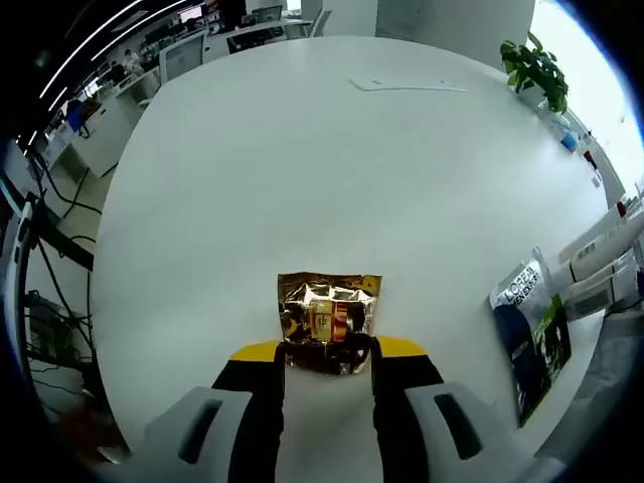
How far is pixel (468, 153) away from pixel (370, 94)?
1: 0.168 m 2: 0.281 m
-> 1
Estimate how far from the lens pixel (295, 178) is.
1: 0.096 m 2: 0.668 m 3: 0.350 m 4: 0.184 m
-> 4
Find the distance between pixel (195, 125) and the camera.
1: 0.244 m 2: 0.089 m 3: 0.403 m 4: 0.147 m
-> 1
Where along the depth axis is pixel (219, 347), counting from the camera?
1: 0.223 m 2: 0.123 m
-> 2
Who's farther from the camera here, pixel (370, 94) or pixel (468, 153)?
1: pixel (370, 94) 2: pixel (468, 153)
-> 1
